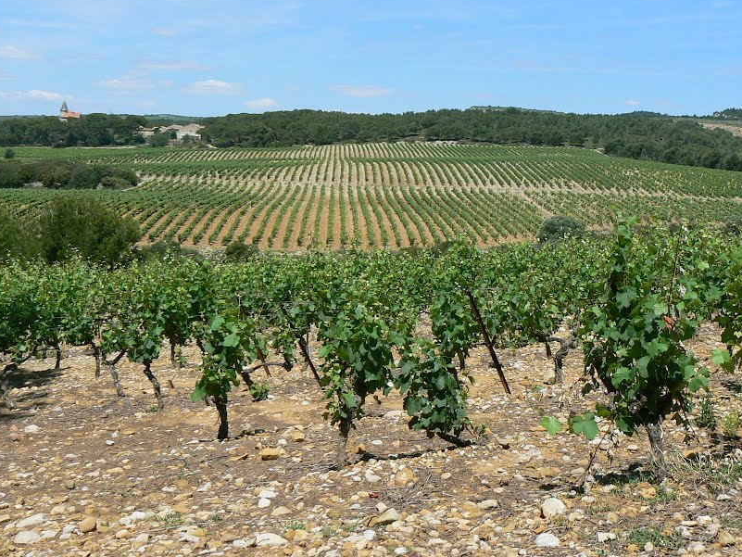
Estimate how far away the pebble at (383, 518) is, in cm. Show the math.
Edges: (367, 526), (398, 512)
Actual size: about 28.5 cm
Apparent size = sqrt((398 - 367)^2 + (526 - 512)^2) = 34 px
Focal length: about 640 px
Distance = focal length * actual size / apparent size = 640 * 28.5 / 34 = 536.5 cm
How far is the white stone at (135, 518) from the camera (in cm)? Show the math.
Edges: (120, 524), (151, 512)
Actual size: about 31.1 cm
Apparent size = sqrt((151 - 120)^2 + (524 - 512)^2) = 33 px
Distance = focal length * actual size / apparent size = 640 * 31.1 / 33 = 603.2 cm
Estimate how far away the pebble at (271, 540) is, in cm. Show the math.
Edges: (255, 540), (287, 540)
Actual size: about 26.1 cm
Apparent size = 287 - 255 = 32 px
Distance = focal length * actual size / apparent size = 640 * 26.1 / 32 = 522.0 cm
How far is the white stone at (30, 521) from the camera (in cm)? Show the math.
Edges: (16, 527), (45, 516)
Actual size: about 29.5 cm
Apparent size = sqrt((45 - 16)^2 + (527 - 516)^2) = 31 px
Distance = focal length * actual size / apparent size = 640 * 29.5 / 31 = 609.0 cm
